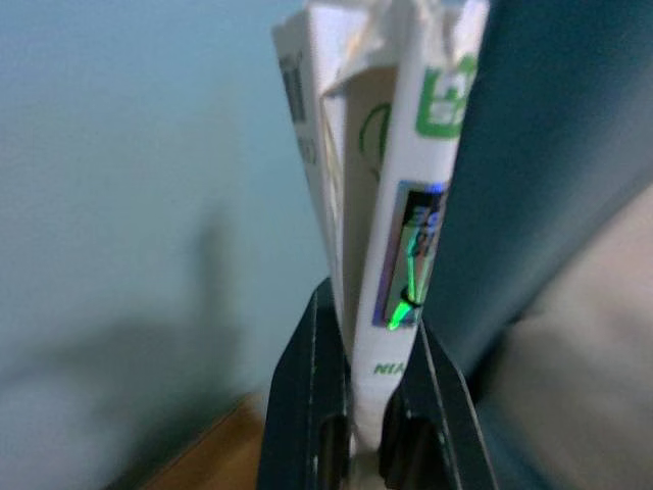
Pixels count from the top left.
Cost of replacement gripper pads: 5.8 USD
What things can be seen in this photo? There is a crushed white package, a pair of dark gripper jaws, a pale blue surface with a shadow on it, a dark teal surface, a brown patch at the lower left and a blurry pale area on the right.
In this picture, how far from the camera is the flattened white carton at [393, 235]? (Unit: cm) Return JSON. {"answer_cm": 5.8}
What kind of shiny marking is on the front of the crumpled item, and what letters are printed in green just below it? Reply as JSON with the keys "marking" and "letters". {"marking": "holographic sticker", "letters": "VIN"}
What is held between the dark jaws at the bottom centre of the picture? It is a crumpled white cardboard package.
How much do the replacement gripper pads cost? The replacement gripper pads cost 5.8 USD.
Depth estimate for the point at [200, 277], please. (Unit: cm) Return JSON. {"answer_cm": 23.8}
